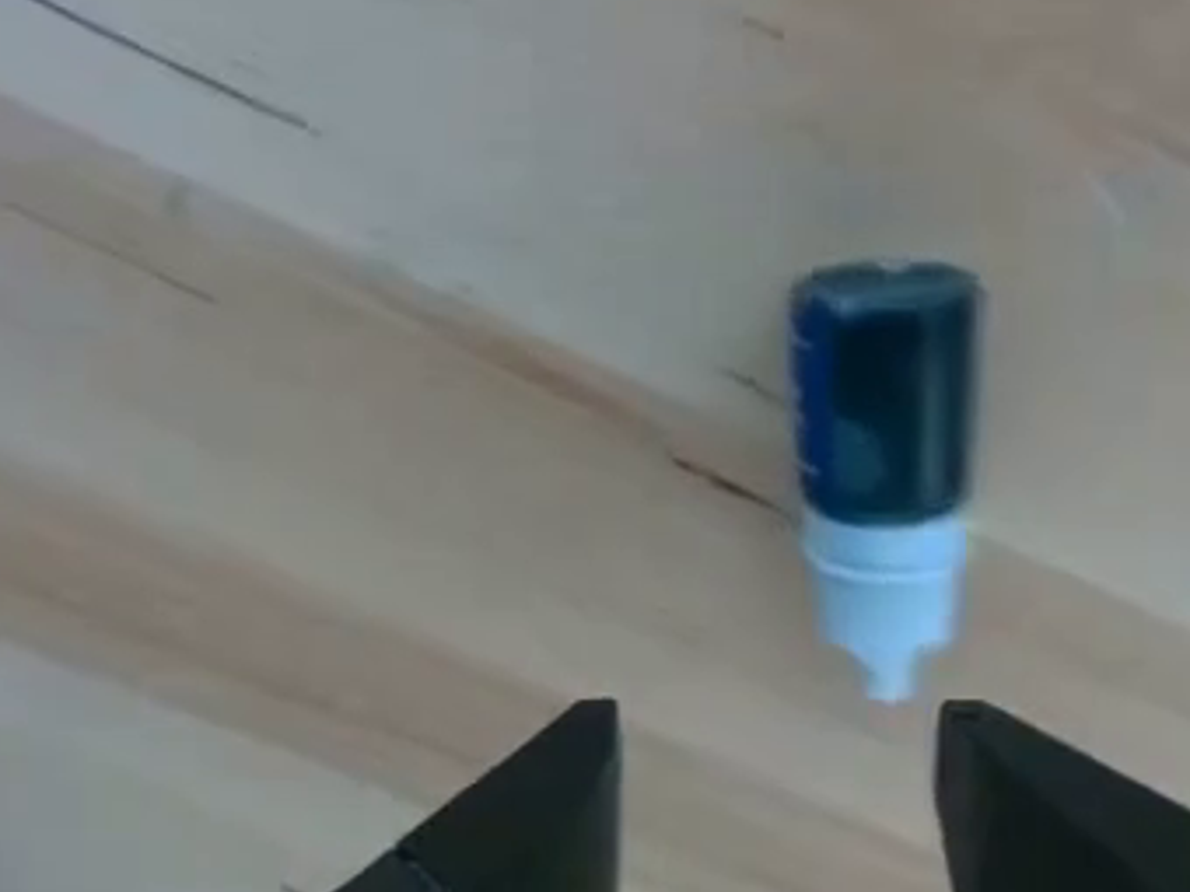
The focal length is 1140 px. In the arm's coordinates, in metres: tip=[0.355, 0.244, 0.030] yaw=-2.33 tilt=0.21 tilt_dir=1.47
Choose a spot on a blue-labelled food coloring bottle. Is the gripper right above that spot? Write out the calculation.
Blue-labelled food coloring bottle: pixel (883, 452)
Spot straight below the gripper: (824, 633)
Gap right in the image ~ 0.005 m
Gap up in the image ~ 0.024 m
Image right, in the arm's axes = (cos(yaw), sin(yaw)) = (cos(-2.33), sin(-2.33)) = (-0.688, -0.725)
Image up, in the arm's axes = (-sin(yaw), cos(yaw)) = (0.725, -0.688)
Move = gap right * image right + gap up * image up = 0.005 * (-0.688, -0.725) + 0.024 * (0.725, -0.688) = (0.014, -0.020) m
Target = tip + move = (0.355, 0.244) + (0.014, -0.020) = (0.369, 0.224) m
Length of the move = sqrt(0.014**2 + (-0.020)**2) = 0.024 m
Lined up (within 0.02 m)? 0.024 >= 0.02, so no
